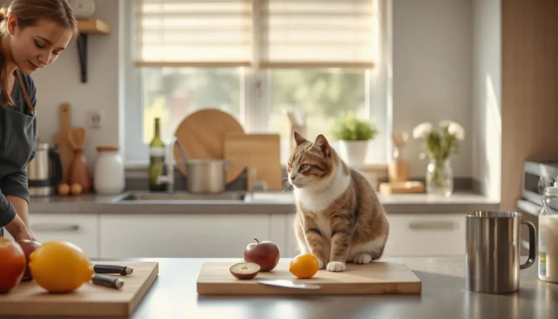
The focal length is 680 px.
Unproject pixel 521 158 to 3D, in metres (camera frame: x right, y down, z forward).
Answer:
(1.09, 0.00, 3.06)

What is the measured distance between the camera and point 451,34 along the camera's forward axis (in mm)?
3619

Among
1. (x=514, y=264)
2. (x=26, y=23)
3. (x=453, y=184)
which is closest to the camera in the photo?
(x=514, y=264)

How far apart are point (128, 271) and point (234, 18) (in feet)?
8.07

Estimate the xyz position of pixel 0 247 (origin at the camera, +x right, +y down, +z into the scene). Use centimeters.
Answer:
(-54, 17, 133)

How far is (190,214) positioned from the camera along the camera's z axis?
120 inches

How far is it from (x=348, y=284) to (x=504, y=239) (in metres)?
0.34

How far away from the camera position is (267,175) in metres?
3.61

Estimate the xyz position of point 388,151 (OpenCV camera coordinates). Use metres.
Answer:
(0.60, -0.04, 3.73)

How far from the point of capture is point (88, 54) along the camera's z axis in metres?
3.61

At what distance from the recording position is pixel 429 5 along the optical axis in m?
3.61

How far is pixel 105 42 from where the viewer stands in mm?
3607

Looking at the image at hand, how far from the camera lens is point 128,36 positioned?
12.3ft

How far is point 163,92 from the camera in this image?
3818 mm

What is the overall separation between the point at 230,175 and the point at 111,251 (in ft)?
2.71

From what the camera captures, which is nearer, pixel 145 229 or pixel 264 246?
pixel 264 246

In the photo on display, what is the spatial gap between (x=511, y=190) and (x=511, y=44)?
0.65 meters

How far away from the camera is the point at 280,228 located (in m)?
3.04

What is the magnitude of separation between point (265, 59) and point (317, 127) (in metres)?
0.48

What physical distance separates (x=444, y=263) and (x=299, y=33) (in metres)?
2.19

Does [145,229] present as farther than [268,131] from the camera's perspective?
No

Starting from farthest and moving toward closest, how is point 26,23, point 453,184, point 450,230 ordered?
point 453,184 > point 450,230 > point 26,23

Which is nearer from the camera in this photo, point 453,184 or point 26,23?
point 26,23
